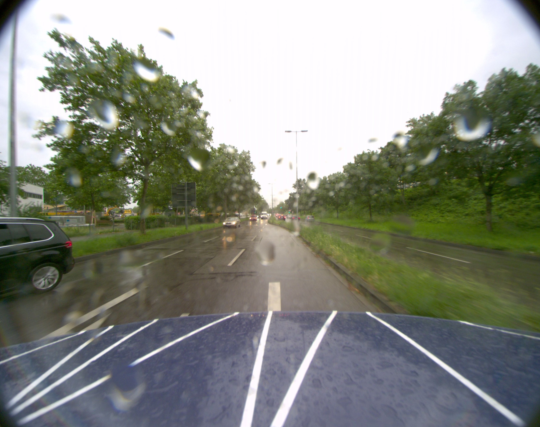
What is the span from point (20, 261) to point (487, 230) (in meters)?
21.1

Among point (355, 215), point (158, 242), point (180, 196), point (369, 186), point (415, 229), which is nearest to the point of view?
point (158, 242)

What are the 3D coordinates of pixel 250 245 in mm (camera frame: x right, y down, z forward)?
(-1104, 1798, 10644)

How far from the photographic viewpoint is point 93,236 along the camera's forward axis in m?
9.87

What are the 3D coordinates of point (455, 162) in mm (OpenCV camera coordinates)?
(11579, -3176, 11866)

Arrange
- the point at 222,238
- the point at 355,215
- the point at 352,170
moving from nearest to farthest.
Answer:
the point at 222,238 < the point at 352,170 < the point at 355,215

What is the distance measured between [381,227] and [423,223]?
524 cm

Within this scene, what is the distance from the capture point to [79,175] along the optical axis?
1319 centimetres

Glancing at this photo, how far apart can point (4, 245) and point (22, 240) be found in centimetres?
25

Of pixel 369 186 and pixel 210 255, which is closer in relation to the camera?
pixel 210 255

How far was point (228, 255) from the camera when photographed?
8067 millimetres

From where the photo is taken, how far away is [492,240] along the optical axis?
1040 centimetres

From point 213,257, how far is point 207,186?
2853 cm

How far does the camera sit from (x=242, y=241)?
1265cm

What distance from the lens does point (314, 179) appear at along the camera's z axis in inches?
2265

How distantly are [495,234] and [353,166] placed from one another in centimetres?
1658

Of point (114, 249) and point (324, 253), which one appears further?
point (114, 249)

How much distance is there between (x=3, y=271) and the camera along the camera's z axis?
137 inches

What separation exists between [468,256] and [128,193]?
43.3 metres

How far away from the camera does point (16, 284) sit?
3.62m

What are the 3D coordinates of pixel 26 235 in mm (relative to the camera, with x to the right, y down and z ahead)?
(-5142, 463, 4038)

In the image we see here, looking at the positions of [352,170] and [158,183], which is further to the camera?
[158,183]

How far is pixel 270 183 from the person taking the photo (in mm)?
53436
